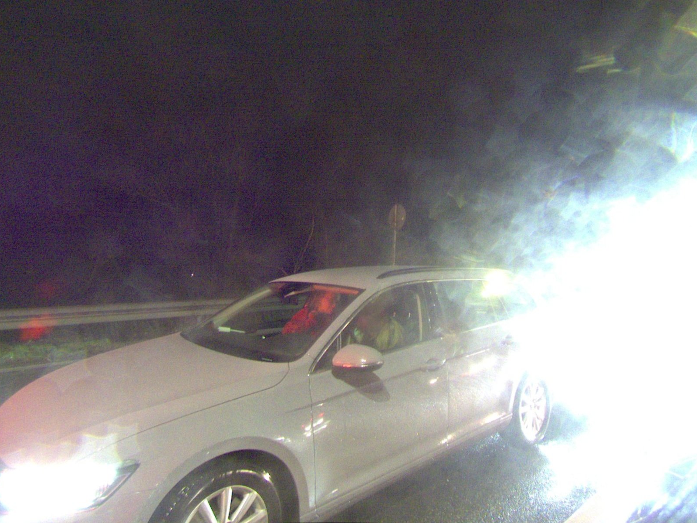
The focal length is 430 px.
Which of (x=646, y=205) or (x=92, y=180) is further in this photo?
(x=646, y=205)

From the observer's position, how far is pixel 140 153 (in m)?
13.1

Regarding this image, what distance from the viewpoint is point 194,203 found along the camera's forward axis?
17.7 m

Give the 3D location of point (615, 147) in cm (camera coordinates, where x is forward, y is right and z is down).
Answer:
(4666, 2804, -1154)

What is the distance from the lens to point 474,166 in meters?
26.5

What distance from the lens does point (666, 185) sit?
37.6 m

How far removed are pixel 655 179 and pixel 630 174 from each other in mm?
1991

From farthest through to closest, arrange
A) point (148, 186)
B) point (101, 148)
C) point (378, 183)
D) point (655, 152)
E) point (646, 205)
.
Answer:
point (655, 152) > point (646, 205) > point (378, 183) > point (148, 186) > point (101, 148)

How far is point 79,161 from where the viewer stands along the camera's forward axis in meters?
13.7

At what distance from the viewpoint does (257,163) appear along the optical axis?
16626 millimetres

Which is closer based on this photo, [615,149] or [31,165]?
[31,165]

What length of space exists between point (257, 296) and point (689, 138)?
51599 millimetres

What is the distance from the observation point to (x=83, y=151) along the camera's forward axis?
13549mm

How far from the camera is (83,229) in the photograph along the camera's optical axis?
13.3 metres

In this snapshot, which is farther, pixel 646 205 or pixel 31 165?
pixel 646 205

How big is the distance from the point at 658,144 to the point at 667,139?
189cm

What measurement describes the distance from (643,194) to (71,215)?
4085 cm

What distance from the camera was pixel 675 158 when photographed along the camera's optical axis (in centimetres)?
4310

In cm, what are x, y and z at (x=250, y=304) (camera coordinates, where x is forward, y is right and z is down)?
(354, -81, 34)

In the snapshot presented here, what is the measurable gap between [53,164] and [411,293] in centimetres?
1449

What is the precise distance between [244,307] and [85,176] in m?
13.8

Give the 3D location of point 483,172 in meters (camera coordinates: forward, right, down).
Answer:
(25.97, 7.98, -5.05)

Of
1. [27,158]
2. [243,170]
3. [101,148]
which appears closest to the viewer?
[27,158]
